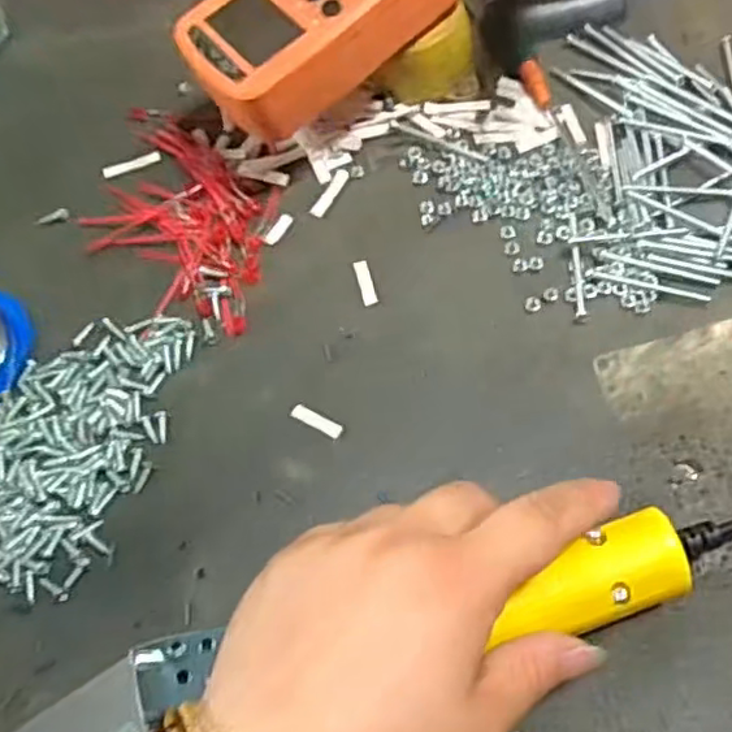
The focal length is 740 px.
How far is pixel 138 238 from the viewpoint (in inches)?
15.61

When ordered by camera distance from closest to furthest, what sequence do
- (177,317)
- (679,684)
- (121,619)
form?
(679,684) < (121,619) < (177,317)

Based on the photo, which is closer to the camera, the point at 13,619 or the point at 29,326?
the point at 13,619

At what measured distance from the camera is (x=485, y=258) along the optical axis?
0.35m

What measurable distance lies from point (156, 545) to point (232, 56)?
21.2cm

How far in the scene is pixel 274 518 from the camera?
318 millimetres

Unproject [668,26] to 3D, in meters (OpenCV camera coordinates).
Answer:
(0.167, -0.185, 0.395)

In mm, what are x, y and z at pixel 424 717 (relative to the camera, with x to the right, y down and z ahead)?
(16, 95, 195)

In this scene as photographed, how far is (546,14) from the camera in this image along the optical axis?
41.0cm

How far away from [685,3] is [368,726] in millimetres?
404

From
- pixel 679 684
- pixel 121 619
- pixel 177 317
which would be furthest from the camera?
pixel 177 317

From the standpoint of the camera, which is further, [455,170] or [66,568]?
[455,170]

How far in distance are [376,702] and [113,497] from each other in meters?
0.18

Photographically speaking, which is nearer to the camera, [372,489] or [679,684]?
[679,684]

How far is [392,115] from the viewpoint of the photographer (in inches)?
15.63

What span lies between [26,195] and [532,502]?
0.35m

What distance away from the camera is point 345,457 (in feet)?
1.07

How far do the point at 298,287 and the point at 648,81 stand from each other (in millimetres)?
208

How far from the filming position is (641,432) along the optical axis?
29.6cm

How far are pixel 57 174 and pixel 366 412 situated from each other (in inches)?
9.82

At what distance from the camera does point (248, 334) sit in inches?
14.26

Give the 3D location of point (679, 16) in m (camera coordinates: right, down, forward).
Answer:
(0.174, -0.192, 0.398)

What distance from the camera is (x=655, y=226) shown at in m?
0.34
